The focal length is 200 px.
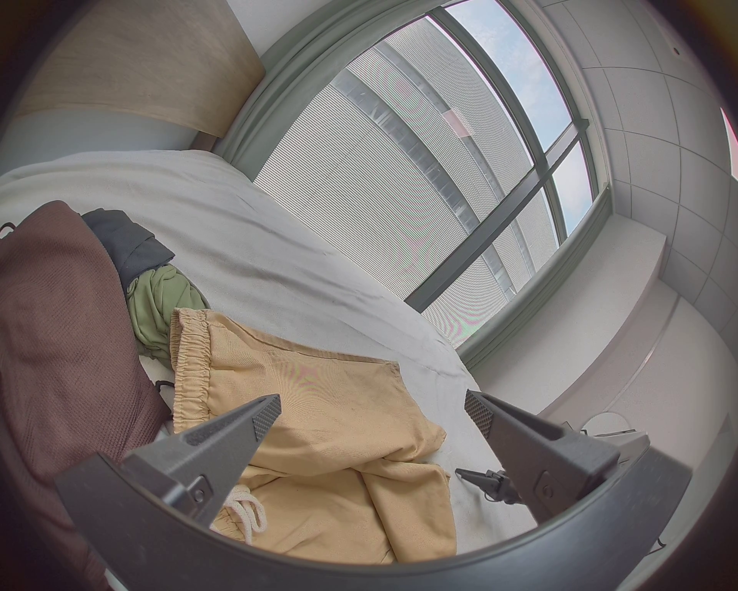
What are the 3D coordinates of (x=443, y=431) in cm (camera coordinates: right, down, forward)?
(16.7, 30.4, 37.7)

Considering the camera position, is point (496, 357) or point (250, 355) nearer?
point (250, 355)

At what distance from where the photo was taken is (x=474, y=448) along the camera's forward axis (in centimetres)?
46.3

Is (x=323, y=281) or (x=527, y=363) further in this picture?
(x=527, y=363)

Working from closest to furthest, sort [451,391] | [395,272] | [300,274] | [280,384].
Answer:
[280,384] → [300,274] → [451,391] → [395,272]

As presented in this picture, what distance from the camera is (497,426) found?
6.2 cm

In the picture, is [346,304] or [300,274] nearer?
[300,274]

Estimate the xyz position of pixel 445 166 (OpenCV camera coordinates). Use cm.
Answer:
(49.5, -83.3, 110.1)

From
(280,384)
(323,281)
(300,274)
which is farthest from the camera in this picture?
(323,281)

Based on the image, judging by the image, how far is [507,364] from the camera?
1.692m

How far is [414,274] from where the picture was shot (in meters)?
1.478

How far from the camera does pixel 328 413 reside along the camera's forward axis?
21.8 cm

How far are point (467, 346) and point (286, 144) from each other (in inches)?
80.92

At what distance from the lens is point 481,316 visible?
1.695 meters

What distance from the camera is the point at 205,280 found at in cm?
25.9

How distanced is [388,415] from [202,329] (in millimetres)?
329

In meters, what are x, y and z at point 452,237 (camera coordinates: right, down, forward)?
(0.621, -0.431, 1.386)

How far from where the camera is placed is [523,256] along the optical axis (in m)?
1.477

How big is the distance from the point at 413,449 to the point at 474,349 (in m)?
1.742

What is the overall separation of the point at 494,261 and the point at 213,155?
1.935m

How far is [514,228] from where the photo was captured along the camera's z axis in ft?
4.356

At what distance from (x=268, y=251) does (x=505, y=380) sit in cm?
218.3

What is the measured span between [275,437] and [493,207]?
1772mm
